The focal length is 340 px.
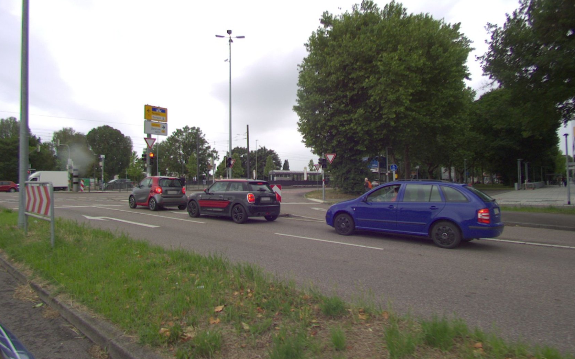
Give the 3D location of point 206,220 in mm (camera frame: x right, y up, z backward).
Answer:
(-2811, -1371, -11855)

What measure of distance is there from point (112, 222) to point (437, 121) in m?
34.6

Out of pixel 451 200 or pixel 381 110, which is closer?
pixel 451 200

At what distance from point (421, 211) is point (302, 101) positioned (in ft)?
76.8

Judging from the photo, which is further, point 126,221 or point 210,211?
point 210,211

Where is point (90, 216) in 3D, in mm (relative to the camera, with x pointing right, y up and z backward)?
(-7088, -1282, -12224)

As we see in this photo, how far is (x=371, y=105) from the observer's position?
27.7 m

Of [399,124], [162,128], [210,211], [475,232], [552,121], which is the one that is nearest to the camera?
[475,232]

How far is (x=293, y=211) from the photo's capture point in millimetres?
16614

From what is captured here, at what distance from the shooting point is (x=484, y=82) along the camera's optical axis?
14.9 metres

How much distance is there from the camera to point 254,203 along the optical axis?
11046 mm

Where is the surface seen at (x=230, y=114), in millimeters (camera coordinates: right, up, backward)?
(-5130, 5700, -30793)

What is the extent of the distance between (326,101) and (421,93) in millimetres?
8585

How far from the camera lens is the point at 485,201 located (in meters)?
7.04

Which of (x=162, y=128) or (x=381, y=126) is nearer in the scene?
(x=162, y=128)

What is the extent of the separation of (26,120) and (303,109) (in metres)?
22.5

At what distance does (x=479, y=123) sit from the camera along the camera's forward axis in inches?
2419

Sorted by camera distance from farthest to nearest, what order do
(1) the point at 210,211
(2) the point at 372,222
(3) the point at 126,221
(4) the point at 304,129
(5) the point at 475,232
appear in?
1. (4) the point at 304,129
2. (1) the point at 210,211
3. (3) the point at 126,221
4. (2) the point at 372,222
5. (5) the point at 475,232

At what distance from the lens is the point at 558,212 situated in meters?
14.3

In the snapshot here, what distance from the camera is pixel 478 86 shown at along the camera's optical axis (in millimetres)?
14757

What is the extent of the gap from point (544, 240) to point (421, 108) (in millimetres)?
23540

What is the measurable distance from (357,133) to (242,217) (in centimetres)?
2041

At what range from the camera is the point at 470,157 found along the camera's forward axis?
6082cm
